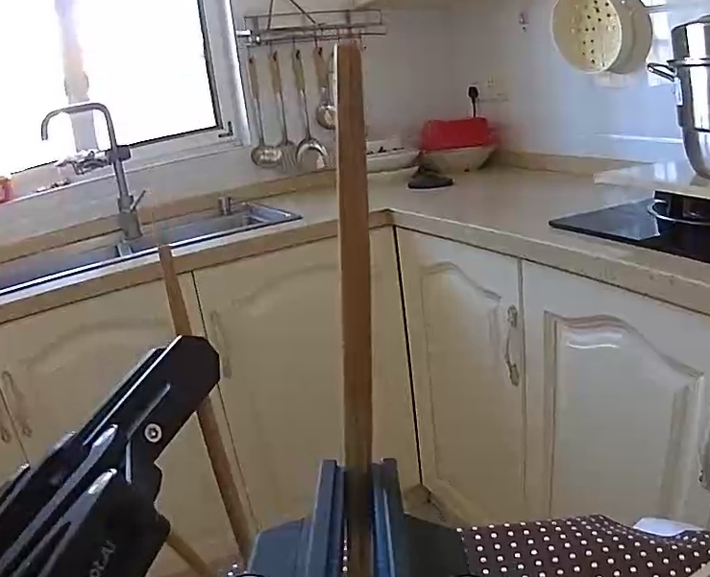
Prompt: how far apart the surface at 464,2 and the surface at 560,417
Measure in centimeters.
Response: 133.7 cm.

Prompt: Compute the depth difference, the surface at 78,51 minus the surface at 560,417. Measure in centimeters.
Response: 55.1 cm.

Prompt: How far off is the surface at 485,483 from whoever took this picture (centimeters)?
Response: 115.9 cm.

Prompt: Estimate the camera's range to the surface at 618,296. Measure in centimeters.
Response: 71.9 cm.

Prompt: What distance is the surface at 464,2 from the camera at (centimeters)?
Response: 166.2 cm.

Prompt: What's the as-the-crow-flies distance from the surface at 557,3 to the surface at 618,296 (centimeters)?
Response: 91.8 cm.

Prompt: Range to the surface at 557,3 (centimeters)?
Response: 127.6 cm.

Prompt: From this vantage point, how far off is the surface at 617,375 (centimeters)?
Response: 75.4 cm.

